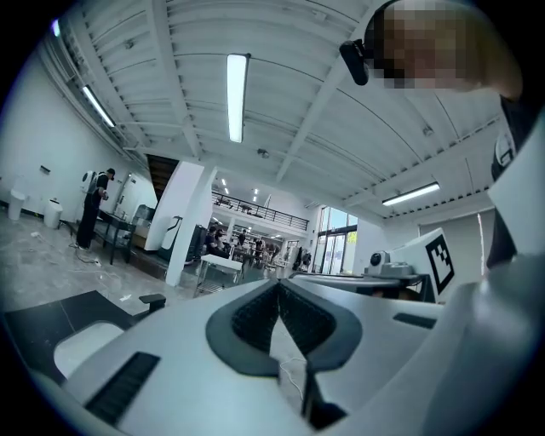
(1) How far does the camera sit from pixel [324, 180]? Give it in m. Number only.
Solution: 2.771
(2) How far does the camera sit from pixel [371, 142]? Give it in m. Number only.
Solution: 1.464
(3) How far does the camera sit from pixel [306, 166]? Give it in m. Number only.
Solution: 2.454
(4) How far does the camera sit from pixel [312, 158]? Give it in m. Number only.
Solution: 2.202
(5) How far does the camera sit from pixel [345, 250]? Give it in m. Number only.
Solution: 4.560
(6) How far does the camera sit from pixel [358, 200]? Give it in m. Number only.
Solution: 2.754
